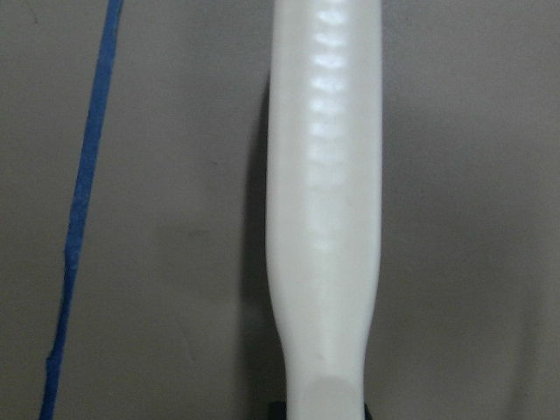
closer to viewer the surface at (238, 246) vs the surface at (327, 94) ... The surface at (327, 94).
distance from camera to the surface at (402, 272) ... 9.1 in.
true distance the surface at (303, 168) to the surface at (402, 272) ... 4.9 in.
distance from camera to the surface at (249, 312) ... 9.2 in.
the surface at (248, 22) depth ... 9.3 in.
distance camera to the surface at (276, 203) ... 5.4 in.
